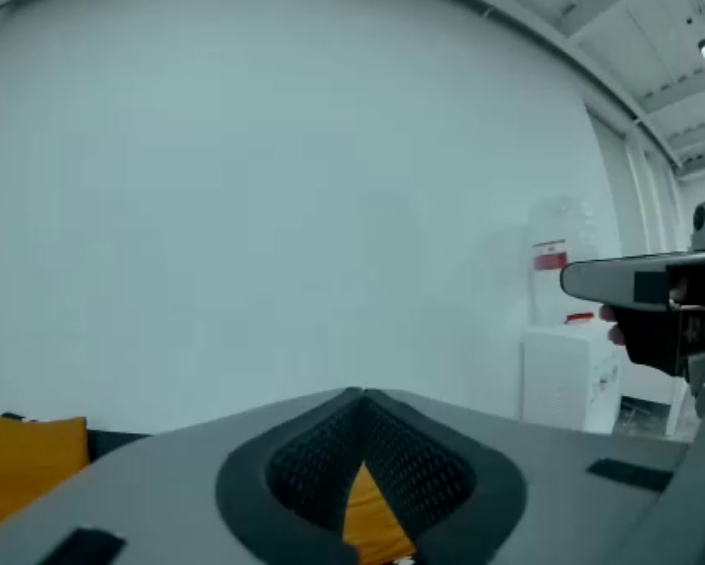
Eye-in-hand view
For the spot at <511, 137> and the spot at <191, 211>, which is farther from the camera?
[A] the spot at <511, 137> [B] the spot at <191, 211>
[A]
closest to cam between the spot at <277, 127> and the spot at <527, 257>?
[A] the spot at <527, 257> [B] the spot at <277, 127>
[B]
I'd like to know which is nearer the camera: the spot at <307, 225> or the spot at <564, 118>.
[A] the spot at <307, 225> [B] the spot at <564, 118>
[A]
Roughly how far is the spot at <307, 225> from the spot at <564, 118> in the actual scene?
[A] 324.4 centimeters [B] 166.1 centimeters
[B]
Does the spot at <279, 169> lie beyond 150 centimeters of the camera?
[A] Yes [B] No
[B]
How far is the spot at <279, 169> located from the spot at <527, 257>?
[A] 54.0 centimeters [B] 183.4 centimeters [C] 99.5 centimeters
[C]
Distance, the spot at <191, 211> to the spot at <511, 137>?
[A] 42.4 centimeters [B] 130.6 centimeters [C] 74.4 centimeters
[B]
